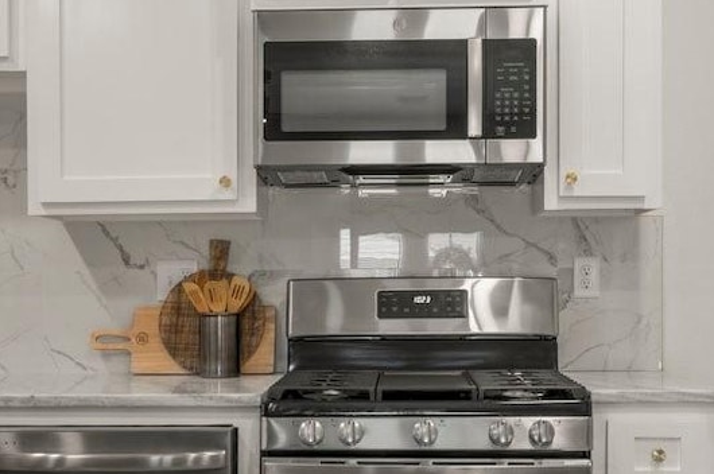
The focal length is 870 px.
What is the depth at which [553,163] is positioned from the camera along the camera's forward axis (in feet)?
7.66

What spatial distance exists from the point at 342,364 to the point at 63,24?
1.22 m

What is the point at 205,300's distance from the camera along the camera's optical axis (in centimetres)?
258

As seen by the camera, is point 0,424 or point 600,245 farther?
point 600,245

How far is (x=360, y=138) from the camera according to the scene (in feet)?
7.58

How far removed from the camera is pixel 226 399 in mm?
2127

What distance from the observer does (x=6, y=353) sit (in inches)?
109

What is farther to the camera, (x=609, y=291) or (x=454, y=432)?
(x=609, y=291)

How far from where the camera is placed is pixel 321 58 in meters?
2.32

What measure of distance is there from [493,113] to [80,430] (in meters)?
1.31

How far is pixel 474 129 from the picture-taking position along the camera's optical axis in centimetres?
229

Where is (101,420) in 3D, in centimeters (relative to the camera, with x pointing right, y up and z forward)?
(-63, -45, 216)

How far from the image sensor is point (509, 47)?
2279mm

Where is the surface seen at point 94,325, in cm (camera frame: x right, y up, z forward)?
(-82, -28, 277)

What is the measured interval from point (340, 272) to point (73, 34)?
1031 mm

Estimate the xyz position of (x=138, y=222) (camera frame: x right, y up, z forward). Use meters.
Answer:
(-0.69, 0.04, 2.76)

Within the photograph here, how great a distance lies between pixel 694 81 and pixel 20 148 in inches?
84.2

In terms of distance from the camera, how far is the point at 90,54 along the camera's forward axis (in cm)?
237

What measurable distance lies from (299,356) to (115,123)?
846 mm

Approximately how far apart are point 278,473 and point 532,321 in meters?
0.91

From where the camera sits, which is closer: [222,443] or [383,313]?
[222,443]
